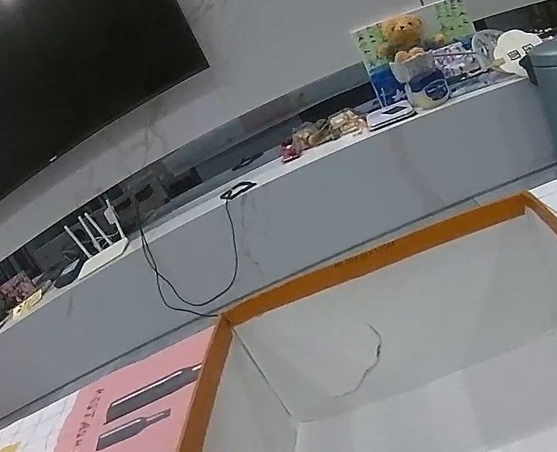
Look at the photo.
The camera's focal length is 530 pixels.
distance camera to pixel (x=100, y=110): 65.8 inches
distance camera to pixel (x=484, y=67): 61.1 inches
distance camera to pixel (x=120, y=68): 63.9 inches
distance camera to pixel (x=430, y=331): 13.3 inches
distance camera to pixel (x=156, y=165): 73.1 inches
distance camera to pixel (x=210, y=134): 71.6 inches
